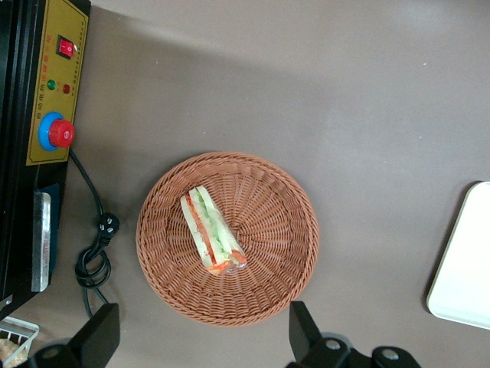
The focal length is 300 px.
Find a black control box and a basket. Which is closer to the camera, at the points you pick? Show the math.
Black control box: at (19, 115), depth ≈ 36.8 cm
Basket: at (283, 192), depth ≈ 48.9 cm
Compare the depths: 36.8 < 48.9
Closer: black control box
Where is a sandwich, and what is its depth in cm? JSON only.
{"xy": [212, 239], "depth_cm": 42.7}
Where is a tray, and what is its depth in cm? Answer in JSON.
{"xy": [463, 261], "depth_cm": 53.9}
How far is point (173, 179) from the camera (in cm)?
46.3
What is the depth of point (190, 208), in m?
0.48
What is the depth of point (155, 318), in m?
0.56
